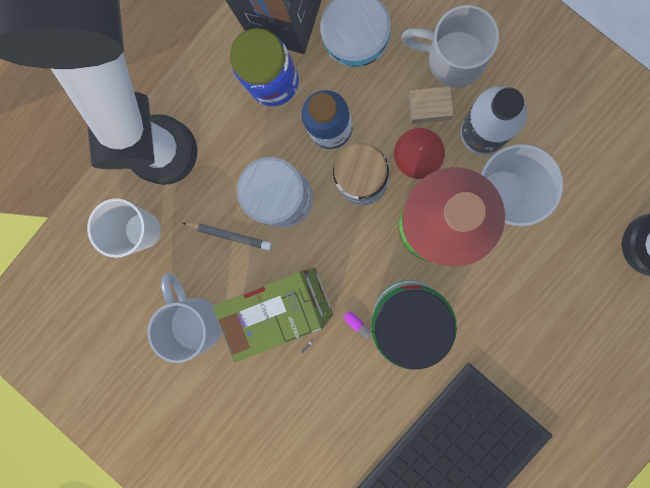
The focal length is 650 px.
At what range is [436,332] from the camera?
0.662 metres

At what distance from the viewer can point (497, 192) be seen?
570 mm

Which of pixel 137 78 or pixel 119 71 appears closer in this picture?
pixel 119 71

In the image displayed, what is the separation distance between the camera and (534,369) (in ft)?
2.611

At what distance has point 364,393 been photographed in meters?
0.814

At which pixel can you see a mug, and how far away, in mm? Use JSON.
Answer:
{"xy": [182, 325], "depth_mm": 831}

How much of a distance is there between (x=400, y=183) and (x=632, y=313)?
320 millimetres

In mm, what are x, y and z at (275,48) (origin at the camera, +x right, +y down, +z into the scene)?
(-54, -213, 712)

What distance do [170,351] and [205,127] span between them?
0.933ft

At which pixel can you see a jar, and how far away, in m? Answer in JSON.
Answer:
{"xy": [413, 324], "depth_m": 0.664}

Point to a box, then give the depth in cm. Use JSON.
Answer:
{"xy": [273, 314], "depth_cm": 66.8}

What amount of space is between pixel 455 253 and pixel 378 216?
0.267 meters

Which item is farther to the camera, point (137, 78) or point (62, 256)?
point (137, 78)

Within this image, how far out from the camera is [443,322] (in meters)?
0.662

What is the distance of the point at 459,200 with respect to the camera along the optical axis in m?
0.499

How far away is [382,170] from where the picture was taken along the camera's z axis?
0.693 metres

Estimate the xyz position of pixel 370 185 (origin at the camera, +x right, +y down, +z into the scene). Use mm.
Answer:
(48, -62, 694)

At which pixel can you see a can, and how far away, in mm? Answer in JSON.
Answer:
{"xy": [274, 192], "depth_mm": 715}

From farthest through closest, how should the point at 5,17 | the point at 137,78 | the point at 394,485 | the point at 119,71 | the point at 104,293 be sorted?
the point at 137,78 → the point at 104,293 → the point at 394,485 → the point at 119,71 → the point at 5,17

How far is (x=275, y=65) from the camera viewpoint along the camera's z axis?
2.335 feet

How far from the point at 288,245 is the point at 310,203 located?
0.211ft
